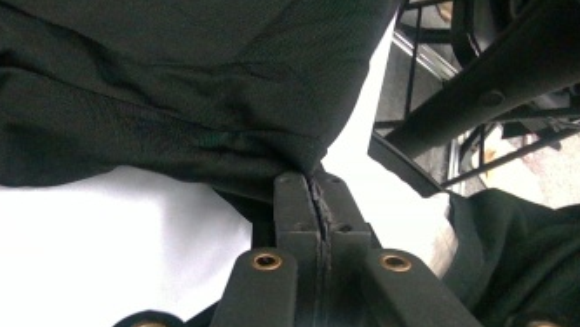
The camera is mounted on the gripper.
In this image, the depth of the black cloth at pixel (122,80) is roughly 12.6 cm.
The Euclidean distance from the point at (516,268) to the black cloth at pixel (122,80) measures 25.9 cm.
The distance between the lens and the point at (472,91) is 38.6 cm.
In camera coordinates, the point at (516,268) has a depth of 25.1 cm.
